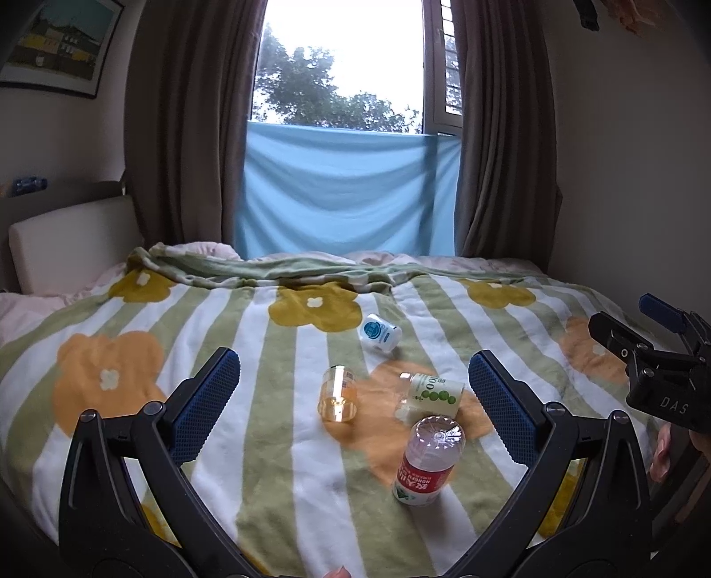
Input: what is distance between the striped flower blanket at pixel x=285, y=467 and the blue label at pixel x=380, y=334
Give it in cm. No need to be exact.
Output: 33 cm
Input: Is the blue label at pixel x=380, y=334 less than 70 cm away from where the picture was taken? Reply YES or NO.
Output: YES
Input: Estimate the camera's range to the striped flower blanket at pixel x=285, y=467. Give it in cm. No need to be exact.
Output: Maybe 29 cm.
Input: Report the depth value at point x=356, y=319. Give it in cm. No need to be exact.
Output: That's 67 cm.
